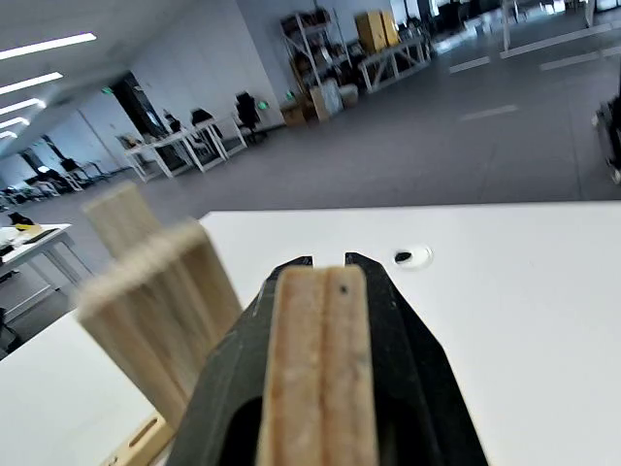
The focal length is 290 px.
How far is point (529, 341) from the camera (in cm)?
25.0
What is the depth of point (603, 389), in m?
0.204
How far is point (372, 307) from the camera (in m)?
0.062
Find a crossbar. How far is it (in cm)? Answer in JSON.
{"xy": [315, 389], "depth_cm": 4.8}
